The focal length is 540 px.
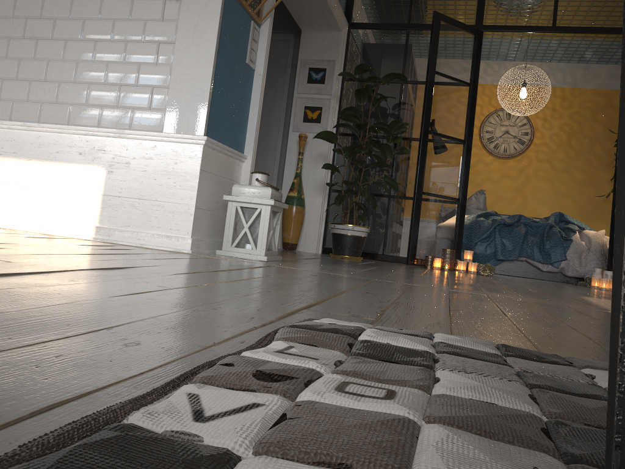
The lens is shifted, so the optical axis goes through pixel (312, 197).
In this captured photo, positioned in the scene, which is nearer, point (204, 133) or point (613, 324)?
point (613, 324)

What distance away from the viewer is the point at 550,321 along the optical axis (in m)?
1.53

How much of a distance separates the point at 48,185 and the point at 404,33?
3764 millimetres

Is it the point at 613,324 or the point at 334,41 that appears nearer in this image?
the point at 613,324

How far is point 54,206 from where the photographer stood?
2.93 m

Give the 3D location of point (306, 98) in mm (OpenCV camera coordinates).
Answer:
(-64, -994, 5425)

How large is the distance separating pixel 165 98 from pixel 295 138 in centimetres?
268

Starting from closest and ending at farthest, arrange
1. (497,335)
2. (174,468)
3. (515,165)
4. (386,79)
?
(174,468), (497,335), (386,79), (515,165)

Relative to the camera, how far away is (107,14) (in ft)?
9.65

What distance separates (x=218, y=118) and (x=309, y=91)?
2651 mm

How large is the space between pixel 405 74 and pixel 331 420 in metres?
5.26

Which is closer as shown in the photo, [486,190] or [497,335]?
[497,335]

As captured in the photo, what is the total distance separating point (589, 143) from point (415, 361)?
7707 mm

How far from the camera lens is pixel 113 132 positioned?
2.86 m

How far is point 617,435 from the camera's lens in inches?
10.1

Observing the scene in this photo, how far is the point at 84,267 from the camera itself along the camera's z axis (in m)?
1.48

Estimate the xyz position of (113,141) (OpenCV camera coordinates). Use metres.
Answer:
(-1.06, -0.30, 2.88)

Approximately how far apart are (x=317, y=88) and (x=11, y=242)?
3.76 m

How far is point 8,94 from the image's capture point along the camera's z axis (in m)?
3.05

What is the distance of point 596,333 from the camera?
1392 mm

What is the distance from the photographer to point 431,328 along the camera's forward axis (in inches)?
44.2

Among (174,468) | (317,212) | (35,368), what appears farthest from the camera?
(317,212)

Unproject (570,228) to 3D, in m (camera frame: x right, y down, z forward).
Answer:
(2.60, 0.31, 5.45)
